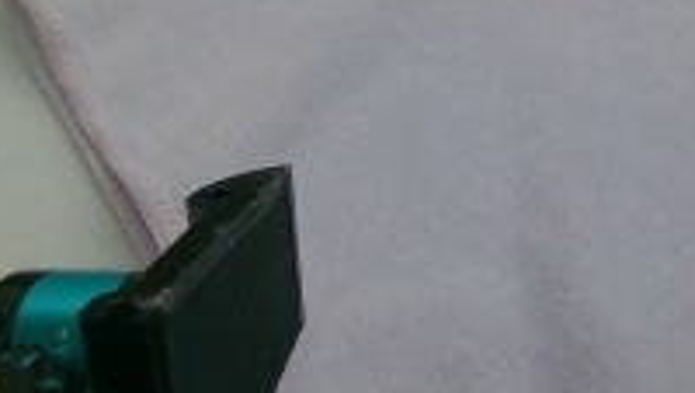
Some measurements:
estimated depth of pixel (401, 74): 22.4 cm
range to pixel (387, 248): 17.9 cm
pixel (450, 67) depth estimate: 22.9 cm
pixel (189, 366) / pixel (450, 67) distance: 17.2 cm
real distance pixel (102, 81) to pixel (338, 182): 6.9 cm
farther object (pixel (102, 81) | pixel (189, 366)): pixel (102, 81)
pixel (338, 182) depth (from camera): 19.2 cm
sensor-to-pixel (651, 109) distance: 22.4 cm
